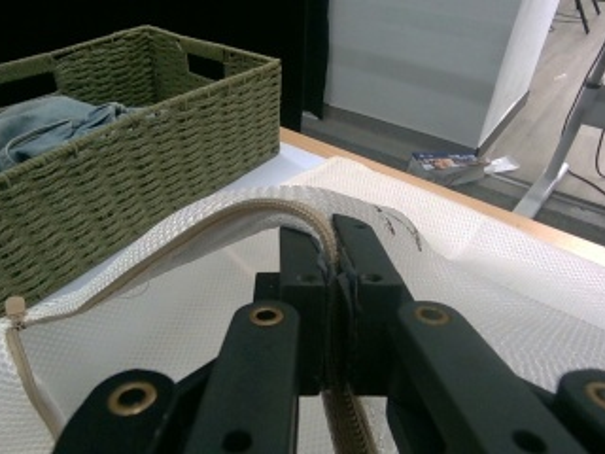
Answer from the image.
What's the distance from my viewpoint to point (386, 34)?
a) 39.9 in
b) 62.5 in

b) 62.5 in

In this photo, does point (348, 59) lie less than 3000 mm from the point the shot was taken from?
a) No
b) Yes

b) Yes

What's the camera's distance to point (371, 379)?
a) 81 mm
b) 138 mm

a) 81 mm

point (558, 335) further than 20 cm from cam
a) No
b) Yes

b) Yes

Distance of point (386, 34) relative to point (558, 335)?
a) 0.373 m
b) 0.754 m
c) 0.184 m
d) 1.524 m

d) 1.524 m

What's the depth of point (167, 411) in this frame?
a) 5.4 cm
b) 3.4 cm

a) 5.4 cm

